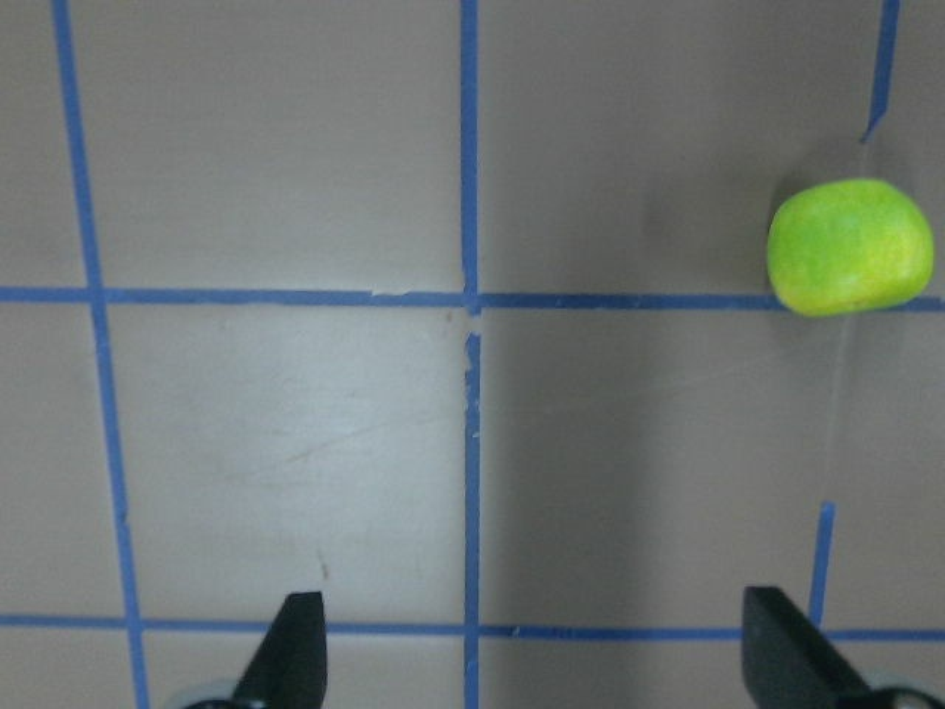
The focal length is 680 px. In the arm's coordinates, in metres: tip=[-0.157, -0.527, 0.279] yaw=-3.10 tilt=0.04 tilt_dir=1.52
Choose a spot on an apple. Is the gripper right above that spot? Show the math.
Apple: at (851, 244)
Spot straight below the gripper: (500, 377)
Offset right in the picture ~ 0.185 m
Offset up in the picture ~ 0.081 m
Picture right, in the arm's axes = (cos(yaw), sin(yaw)) = (cos(-3.10), sin(-3.10)) = (-0.999, -0.042)
Picture up, in the arm's axes = (-sin(yaw), cos(yaw)) = (0.042, -0.999)
Move = offset right * picture right + offset up * picture up = 0.185 * (-0.999, -0.042) + 0.081 * (0.042, -0.999) = (-0.181, -0.089) m
Goal = tip + move = (-0.157, -0.527) + (-0.181, -0.089) = (-0.338, -0.616) m
Length of the move = sqrt((-0.181)**2 + (-0.089)**2) = 0.202 m
Lined up (within 0.02 m)? 0.202 >= 0.02, so no
